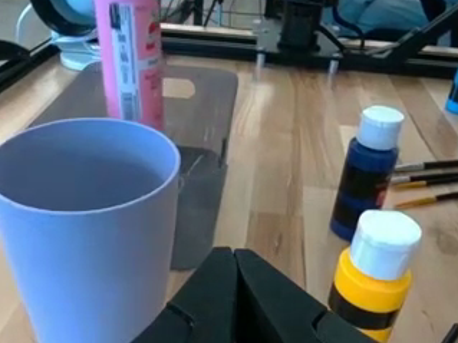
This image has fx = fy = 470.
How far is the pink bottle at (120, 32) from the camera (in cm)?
35.6
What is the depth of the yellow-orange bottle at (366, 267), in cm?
20.4
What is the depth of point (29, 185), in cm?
20.5
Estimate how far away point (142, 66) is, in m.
0.367
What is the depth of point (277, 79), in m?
0.655
